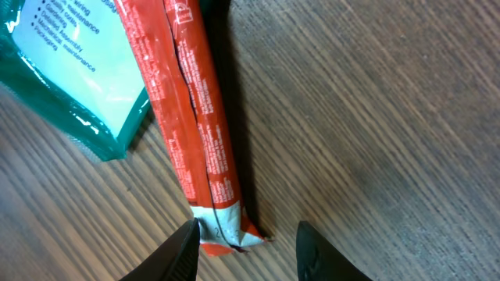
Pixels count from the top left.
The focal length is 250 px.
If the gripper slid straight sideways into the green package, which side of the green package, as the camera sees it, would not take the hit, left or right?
left

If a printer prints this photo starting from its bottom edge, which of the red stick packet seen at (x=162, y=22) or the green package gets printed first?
the green package

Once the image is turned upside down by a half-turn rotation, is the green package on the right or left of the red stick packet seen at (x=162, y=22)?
right

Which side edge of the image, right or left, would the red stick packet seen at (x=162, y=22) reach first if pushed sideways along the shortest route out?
left

